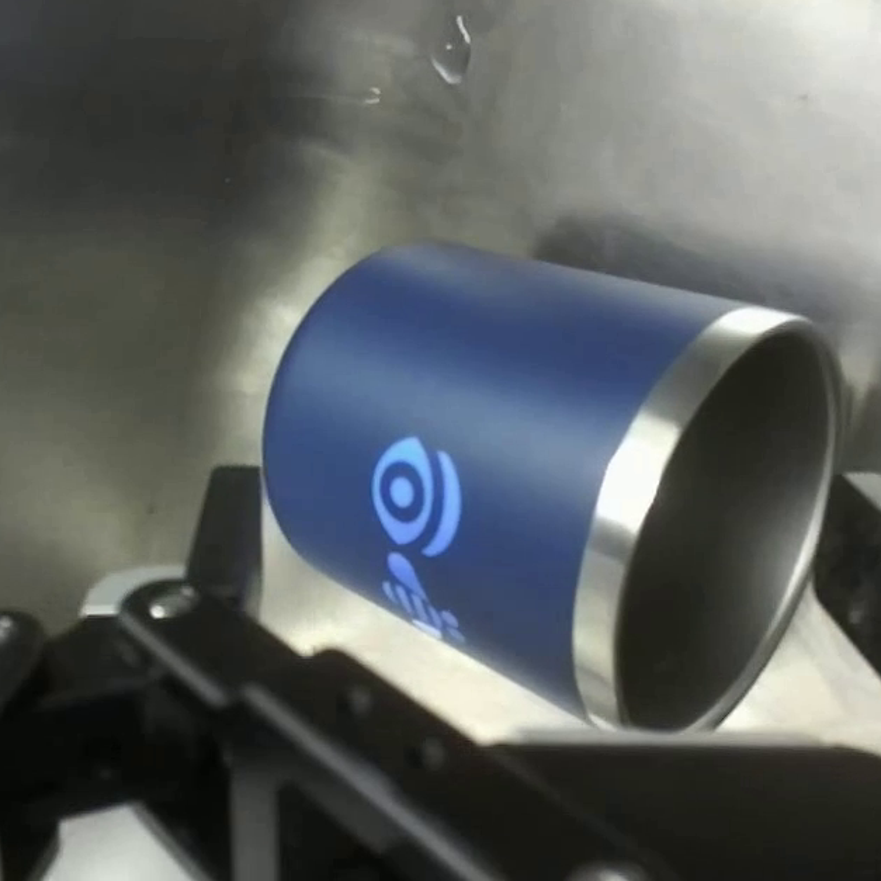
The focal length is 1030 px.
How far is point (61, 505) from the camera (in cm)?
36.9
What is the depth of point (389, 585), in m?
0.245
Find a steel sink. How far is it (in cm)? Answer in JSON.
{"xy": [90, 151], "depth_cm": 29.9}
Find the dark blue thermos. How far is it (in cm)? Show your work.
Location: (472, 444)
Edge pixels: (501, 673), (585, 271)
Span in pixels = √((585 - 501)² + (673 - 271)²) = 411 px
Physical span ≈ 9.1 cm
Distance = focal length · physical span / span in pixels = 1030 · 9.1 / 411 = 22.8 cm
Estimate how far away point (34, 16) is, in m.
0.265
